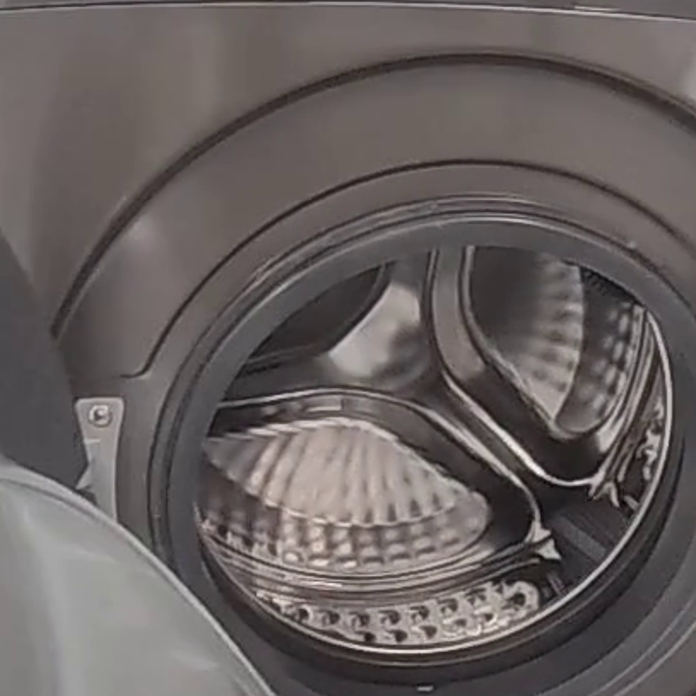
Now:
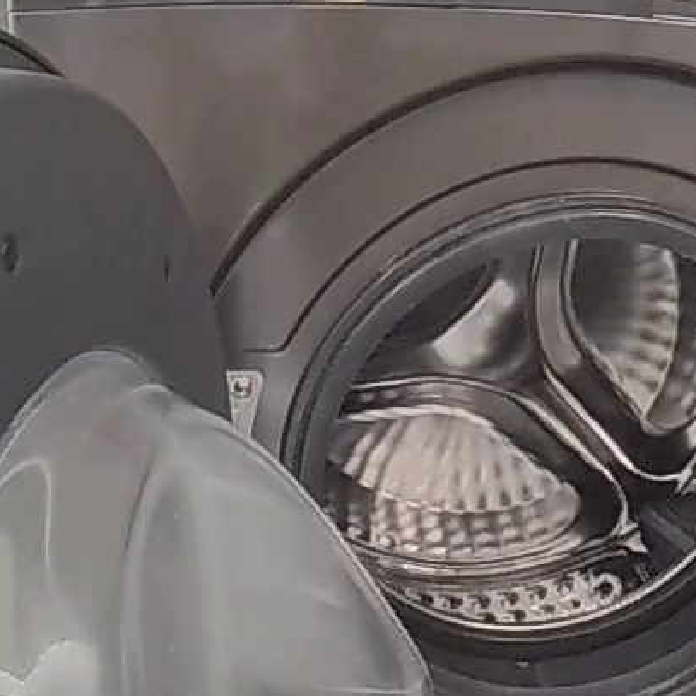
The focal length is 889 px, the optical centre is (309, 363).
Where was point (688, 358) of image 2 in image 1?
[597, 358]
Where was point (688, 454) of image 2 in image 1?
[599, 457]
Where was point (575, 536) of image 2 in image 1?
[486, 545]
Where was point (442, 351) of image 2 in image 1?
[340, 360]
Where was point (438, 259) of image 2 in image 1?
[309, 268]
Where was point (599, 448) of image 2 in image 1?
[507, 456]
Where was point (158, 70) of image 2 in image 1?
[0, 80]
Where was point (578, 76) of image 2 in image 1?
[451, 71]
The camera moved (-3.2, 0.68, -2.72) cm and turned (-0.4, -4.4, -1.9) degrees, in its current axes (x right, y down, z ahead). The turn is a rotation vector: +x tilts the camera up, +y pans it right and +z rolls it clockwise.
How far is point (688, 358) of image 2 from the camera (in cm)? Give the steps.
In image 1: (597, 358)
Lens distortion: too large to triangulate
Depth ~ 77.1 cm
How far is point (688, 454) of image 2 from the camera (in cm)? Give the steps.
In image 1: (599, 457)
Lens distortion: too large to triangulate
Depth ~ 78.4 cm
